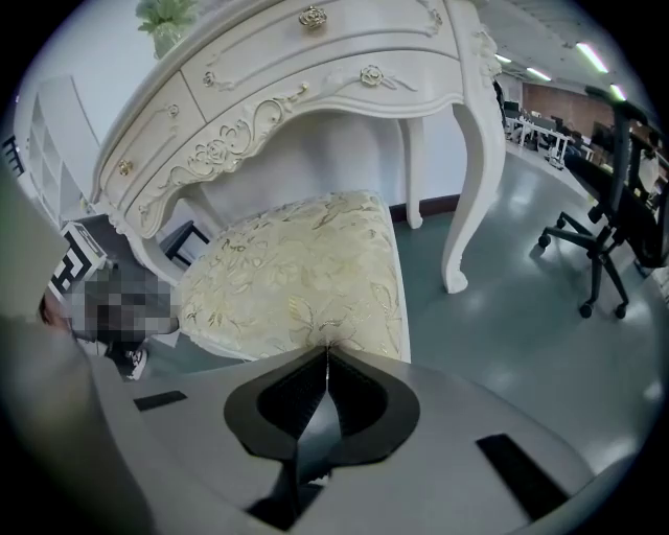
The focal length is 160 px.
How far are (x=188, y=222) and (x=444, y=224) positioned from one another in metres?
1.321

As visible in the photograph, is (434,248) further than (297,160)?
Yes

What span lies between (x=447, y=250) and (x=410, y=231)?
13.58 inches

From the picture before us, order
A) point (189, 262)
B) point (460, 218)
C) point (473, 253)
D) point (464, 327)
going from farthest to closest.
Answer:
point (189, 262) > point (473, 253) > point (464, 327) > point (460, 218)

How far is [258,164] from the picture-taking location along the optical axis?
0.548 metres

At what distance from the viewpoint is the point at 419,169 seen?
0.505m

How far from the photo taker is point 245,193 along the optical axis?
63.0 centimetres

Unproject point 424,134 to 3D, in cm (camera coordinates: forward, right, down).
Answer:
(46.1, 36.3, -53.1)

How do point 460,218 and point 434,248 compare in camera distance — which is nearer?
point 460,218

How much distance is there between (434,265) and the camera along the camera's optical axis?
0.577 m

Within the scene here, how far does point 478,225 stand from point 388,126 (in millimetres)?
500

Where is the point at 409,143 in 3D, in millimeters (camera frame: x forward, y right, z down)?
(441, 269, -442)

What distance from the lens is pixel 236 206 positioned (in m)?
0.668

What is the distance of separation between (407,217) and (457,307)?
469mm

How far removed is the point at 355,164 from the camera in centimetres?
59.1

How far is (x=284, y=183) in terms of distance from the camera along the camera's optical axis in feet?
2.049

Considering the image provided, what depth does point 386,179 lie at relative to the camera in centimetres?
64.1
